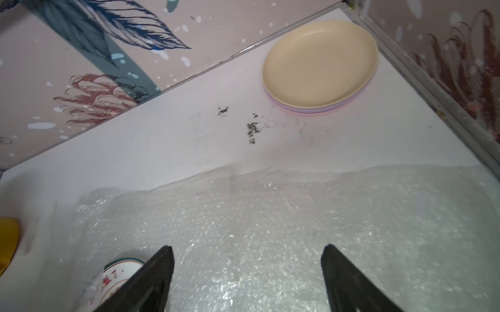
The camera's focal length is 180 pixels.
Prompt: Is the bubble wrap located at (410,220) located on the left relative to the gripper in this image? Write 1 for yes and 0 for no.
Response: 0

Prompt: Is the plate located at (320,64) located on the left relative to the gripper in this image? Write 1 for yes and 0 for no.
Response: 0

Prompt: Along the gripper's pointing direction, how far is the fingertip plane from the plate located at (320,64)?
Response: 31.3 centimetres

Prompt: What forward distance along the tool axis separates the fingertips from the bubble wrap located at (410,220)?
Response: 11.0 centimetres

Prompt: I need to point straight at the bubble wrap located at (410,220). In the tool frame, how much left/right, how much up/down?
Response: right 21.3 centimetres, down 8.9 centimetres

